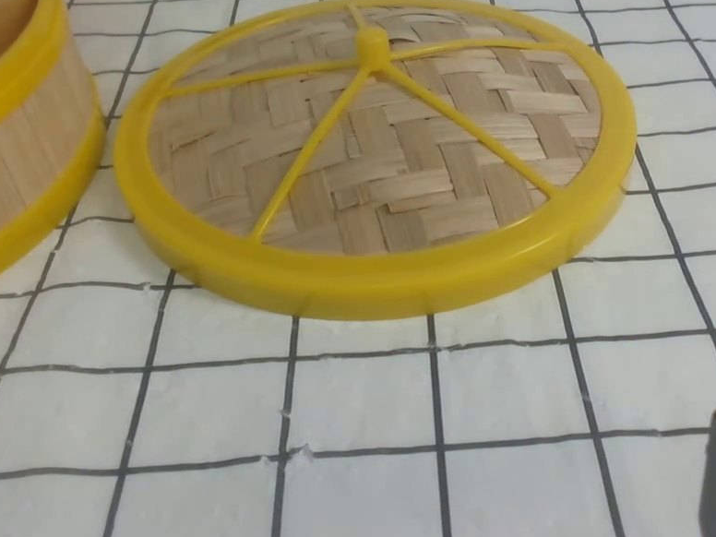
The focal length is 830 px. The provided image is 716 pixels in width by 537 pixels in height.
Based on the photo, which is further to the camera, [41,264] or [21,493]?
[41,264]

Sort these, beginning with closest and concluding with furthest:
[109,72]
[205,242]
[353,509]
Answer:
1. [353,509]
2. [205,242]
3. [109,72]

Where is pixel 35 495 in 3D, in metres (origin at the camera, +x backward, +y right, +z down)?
(-0.271, -0.100, 0.071)

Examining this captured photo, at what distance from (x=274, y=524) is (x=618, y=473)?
0.104m

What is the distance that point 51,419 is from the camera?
0.954 ft

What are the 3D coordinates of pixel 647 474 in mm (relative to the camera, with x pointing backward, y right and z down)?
(-248, 87, 62)

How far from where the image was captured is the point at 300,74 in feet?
1.234

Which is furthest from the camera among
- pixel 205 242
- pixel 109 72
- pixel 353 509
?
pixel 109 72

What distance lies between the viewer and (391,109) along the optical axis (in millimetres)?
349

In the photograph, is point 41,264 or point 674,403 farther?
point 41,264

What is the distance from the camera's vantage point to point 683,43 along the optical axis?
0.418 metres

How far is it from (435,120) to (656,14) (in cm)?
18.1

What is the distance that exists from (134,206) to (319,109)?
0.086 meters

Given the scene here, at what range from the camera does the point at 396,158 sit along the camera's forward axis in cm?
32.9

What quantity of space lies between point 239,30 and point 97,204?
0.386 ft

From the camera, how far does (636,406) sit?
266mm

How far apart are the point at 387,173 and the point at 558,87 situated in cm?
9.5

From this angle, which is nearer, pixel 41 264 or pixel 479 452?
pixel 479 452

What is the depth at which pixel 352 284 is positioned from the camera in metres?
0.297

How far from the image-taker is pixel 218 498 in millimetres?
261

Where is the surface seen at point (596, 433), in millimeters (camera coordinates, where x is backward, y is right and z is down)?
(-261, 75, 52)

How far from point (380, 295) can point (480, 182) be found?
0.205ft

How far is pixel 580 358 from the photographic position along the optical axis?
0.926 feet
